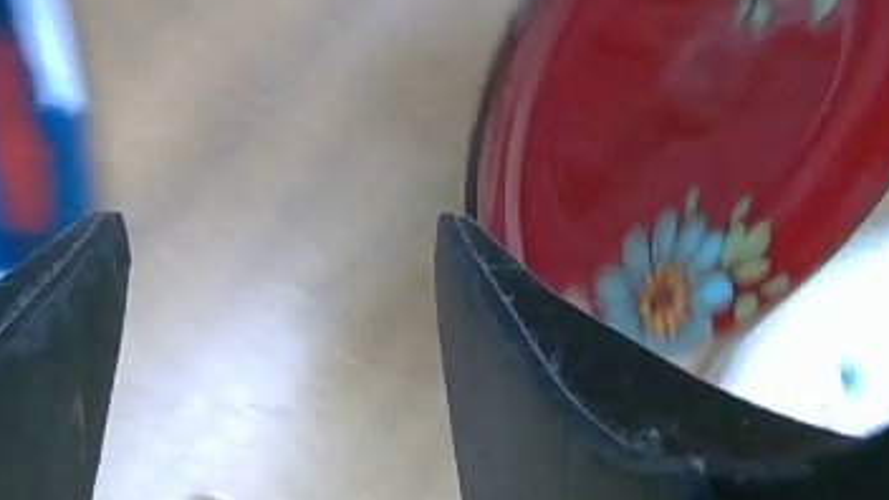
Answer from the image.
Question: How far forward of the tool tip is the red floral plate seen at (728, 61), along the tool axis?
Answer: 8.6 cm

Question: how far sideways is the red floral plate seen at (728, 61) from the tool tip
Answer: right by 10.8 cm

